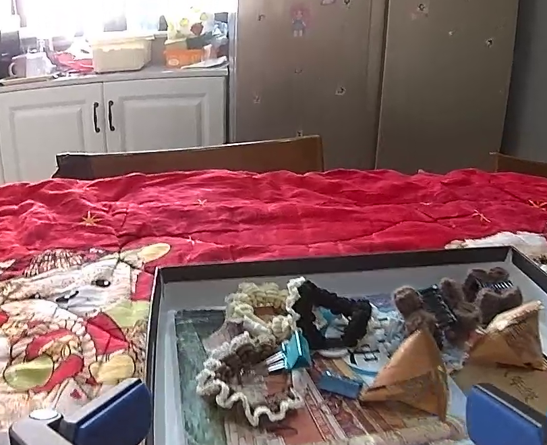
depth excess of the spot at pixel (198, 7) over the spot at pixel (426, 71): 1.5 feet.
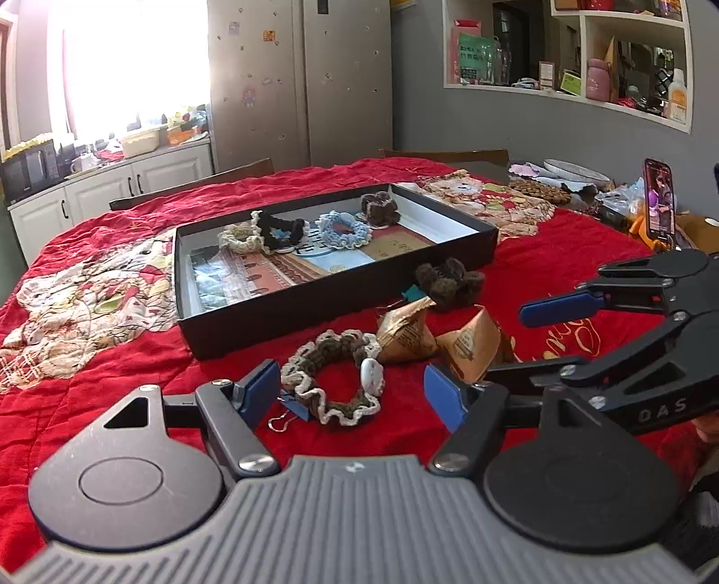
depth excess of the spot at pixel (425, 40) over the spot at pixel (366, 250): 2.9 feet.
